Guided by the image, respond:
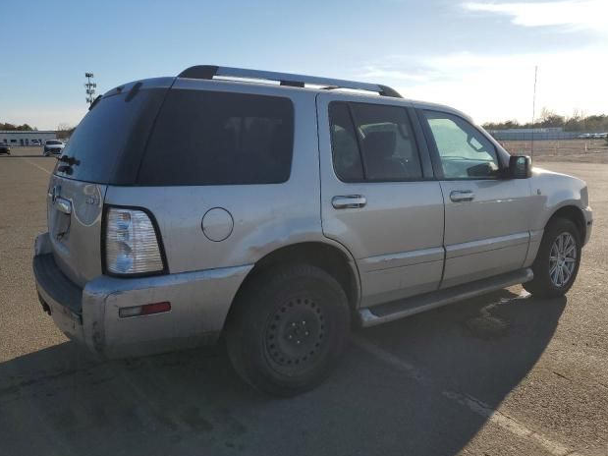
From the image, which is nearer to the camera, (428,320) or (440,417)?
(440,417)

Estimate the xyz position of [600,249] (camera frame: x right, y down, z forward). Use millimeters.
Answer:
(4275, 304, 7242)

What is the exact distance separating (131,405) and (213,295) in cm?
98

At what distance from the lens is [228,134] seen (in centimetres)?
300

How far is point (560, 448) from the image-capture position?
8.97 ft

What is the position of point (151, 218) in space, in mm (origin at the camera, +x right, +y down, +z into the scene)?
(-801, -49, 2651)

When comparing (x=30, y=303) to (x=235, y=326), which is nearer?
(x=235, y=326)

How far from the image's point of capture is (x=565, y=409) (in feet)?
10.2

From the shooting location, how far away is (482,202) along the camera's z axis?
4194mm

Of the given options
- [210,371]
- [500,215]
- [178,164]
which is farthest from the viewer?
[500,215]

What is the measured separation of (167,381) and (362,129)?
224 centimetres

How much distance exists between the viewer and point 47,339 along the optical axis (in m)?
4.14

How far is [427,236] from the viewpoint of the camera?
382 cm

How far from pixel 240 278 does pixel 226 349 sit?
0.56 m

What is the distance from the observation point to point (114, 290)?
260 cm

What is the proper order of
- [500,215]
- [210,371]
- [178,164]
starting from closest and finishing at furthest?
[178,164]
[210,371]
[500,215]

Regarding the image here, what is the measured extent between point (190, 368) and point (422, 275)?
1874 millimetres

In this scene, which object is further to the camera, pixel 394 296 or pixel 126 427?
pixel 394 296

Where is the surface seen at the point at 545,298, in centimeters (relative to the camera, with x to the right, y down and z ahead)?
(246, 72, 512)

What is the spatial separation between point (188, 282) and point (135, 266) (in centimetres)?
29

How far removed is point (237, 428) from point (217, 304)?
0.73 metres

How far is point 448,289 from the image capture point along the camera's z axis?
4177 mm

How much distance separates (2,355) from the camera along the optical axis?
385 centimetres
